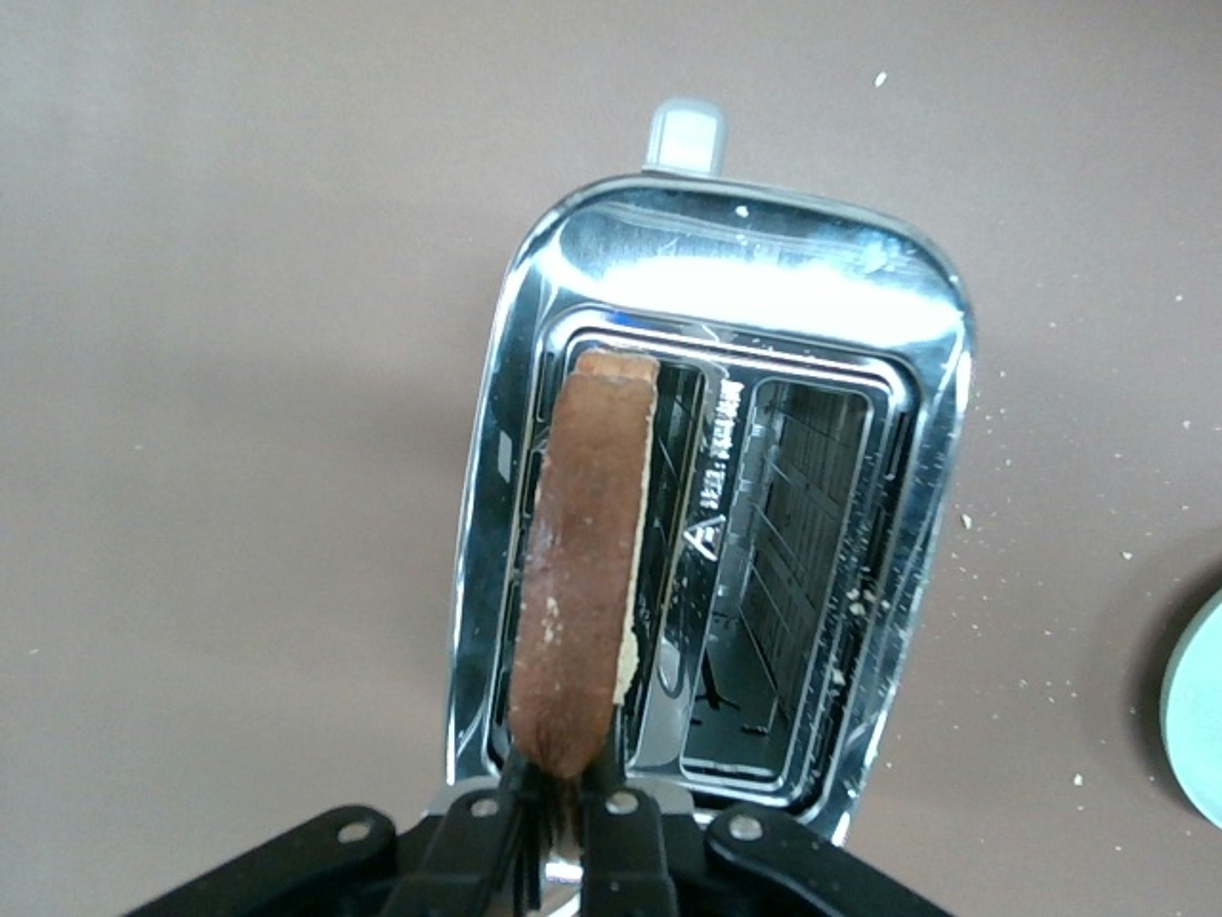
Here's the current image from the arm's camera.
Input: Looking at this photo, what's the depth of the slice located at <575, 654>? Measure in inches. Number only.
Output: 5
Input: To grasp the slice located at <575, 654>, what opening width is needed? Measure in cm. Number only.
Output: 2
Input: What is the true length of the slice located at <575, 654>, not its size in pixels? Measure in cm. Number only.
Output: 8
